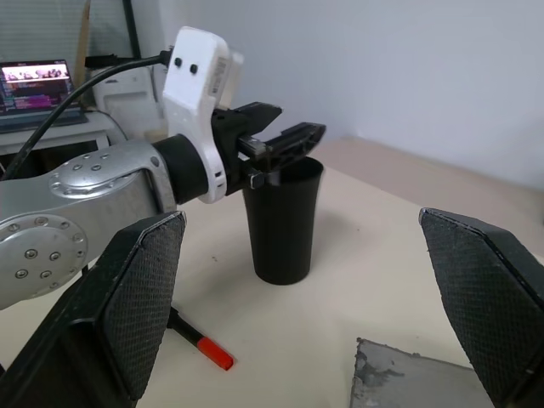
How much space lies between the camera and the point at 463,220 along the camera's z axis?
0.08 metres

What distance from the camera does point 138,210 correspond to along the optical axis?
0.639 feet

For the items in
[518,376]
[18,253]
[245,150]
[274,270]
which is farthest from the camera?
[274,270]

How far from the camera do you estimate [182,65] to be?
0.20m

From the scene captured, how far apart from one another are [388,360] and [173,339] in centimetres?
17.3

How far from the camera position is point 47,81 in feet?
4.30

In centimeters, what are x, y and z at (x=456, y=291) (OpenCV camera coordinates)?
(4.6, 2.2, 8.1)

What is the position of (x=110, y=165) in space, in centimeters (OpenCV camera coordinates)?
(-9.0, -2.2, 19.0)

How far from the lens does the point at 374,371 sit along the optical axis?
0.782 ft

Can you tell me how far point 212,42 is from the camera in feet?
0.62

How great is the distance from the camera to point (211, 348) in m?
0.27

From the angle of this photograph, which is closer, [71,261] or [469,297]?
[469,297]

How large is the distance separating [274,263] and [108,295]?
0.26 m

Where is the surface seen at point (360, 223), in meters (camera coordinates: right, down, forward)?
(0.120, 0.025, 0.433)

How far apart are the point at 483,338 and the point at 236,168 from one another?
7.27 inches

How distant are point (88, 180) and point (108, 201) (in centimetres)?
1.6

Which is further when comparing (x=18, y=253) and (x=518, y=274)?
(x=18, y=253)

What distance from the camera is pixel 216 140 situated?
22.0 cm

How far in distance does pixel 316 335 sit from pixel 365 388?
0.188 ft

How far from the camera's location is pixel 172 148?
21.3 cm

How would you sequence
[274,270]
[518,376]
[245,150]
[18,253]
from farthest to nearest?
[274,270] → [245,150] → [18,253] → [518,376]

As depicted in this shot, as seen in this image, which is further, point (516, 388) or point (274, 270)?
point (274, 270)

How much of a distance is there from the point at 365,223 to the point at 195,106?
0.30m
